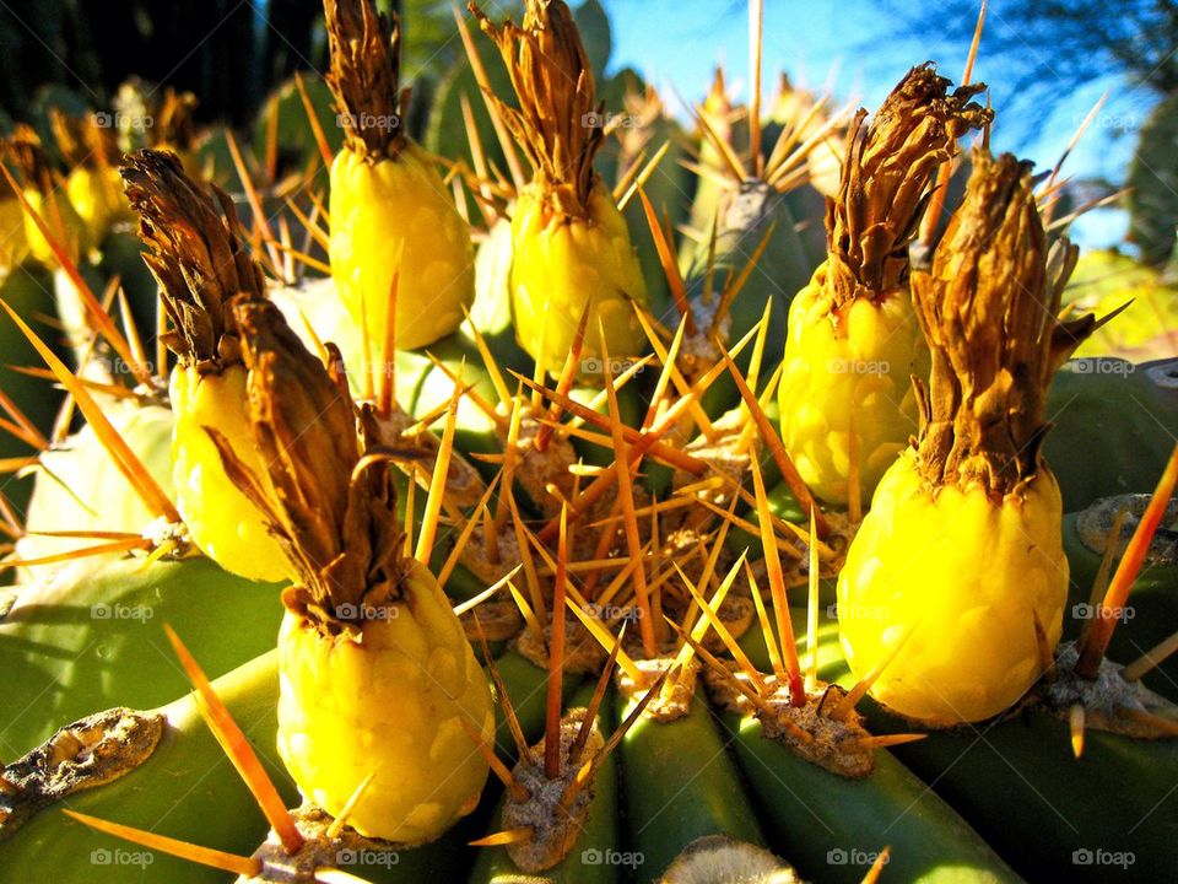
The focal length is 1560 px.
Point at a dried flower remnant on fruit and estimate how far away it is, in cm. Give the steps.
Location: (990, 334)
Edge pixels: (981, 481), (1003, 155)
Apparent span = √((1003 − 981)² + (481 − 155)²) = 327 px
Real span ≈ 4.1 cm
Distance from the camera = focal length × real span ÷ apparent span = 1560 × 4.1 ÷ 327 = 19.6 cm
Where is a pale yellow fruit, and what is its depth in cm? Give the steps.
Location: (387, 715)
Edge pixels: (372, 607), (406, 842)
Apparent span = √((406 − 372)² + (842 − 607)²) = 237 px
Real span ≈ 3.1 cm
Distance from the camera = focal length × real span ÷ apparent span = 1560 × 3.1 ÷ 237 = 20.4 cm
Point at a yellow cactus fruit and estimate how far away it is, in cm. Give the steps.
Location: (971, 475)
Edge pixels: (936, 721), (1015, 161)
Apparent span = √((1015 − 936)² + (721 − 161)²) = 566 px
Real span ≈ 7.5 cm
Distance from the camera = focal length × real span ÷ apparent span = 1560 × 7.5 ÷ 566 = 20.7 cm
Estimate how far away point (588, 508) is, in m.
0.27
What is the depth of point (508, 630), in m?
0.26
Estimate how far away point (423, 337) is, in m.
0.30
